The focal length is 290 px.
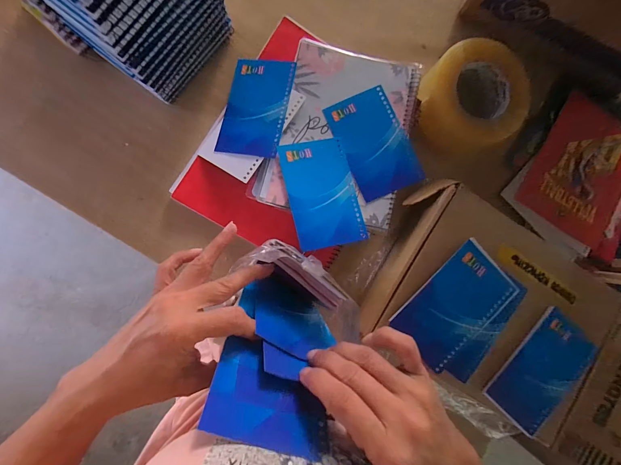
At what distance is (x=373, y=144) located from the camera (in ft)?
1.181

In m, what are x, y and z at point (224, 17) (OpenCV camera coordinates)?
(-0.102, -0.255, 0.348)

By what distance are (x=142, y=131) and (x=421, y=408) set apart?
1.370ft

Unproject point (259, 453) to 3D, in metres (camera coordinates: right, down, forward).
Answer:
(-0.030, 0.132, 0.175)

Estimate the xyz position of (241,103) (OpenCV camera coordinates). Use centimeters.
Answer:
(-8.7, -16.3, 37.1)

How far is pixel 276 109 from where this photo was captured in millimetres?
361

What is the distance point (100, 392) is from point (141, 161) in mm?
272

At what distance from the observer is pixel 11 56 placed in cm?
35.1

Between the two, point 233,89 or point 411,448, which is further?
point 233,89

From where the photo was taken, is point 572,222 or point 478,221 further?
point 572,222

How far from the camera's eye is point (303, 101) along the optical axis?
361 mm

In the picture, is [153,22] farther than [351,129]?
No

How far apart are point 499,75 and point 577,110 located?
163 millimetres

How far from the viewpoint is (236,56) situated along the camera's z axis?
0.382m

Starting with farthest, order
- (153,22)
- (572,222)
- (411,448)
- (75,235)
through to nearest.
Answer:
(75,235)
(572,222)
(153,22)
(411,448)

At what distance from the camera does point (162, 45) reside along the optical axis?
11.47 inches

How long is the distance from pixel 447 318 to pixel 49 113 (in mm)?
533

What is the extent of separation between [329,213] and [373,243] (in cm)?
9.5

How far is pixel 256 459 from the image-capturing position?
171 mm

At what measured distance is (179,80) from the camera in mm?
350

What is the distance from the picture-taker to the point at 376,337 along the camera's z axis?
0.706 feet

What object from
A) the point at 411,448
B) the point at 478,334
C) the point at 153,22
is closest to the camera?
the point at 411,448

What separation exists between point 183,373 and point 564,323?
406 millimetres
